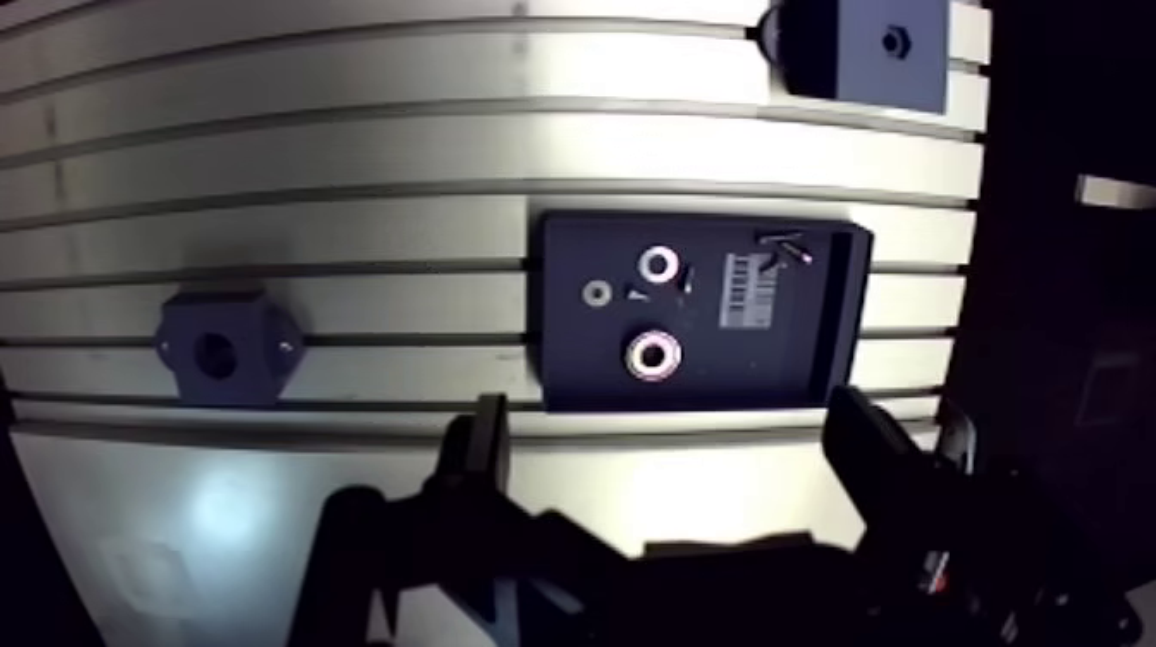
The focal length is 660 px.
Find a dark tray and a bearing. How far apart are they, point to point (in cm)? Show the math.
Dark tray: pixel (811, 336), depth: about 43.1 cm
Bearing: pixel (654, 357), depth: about 43.1 cm
Difference across the image: about 11.2 cm
Depth difference = 43.1 - 43.1 = 0.0 cm
Distance = sqrt(difference across the image^2 + depth difference^2) = sqrt(11.2^2 + 0.0^2) = 11.2 cm
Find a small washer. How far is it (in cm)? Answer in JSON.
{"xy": [596, 296], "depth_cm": 41.5}
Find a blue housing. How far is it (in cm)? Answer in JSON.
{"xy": [217, 350], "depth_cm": 41.7}
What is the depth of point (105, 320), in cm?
41.8
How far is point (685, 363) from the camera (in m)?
0.436
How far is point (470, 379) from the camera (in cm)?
44.3
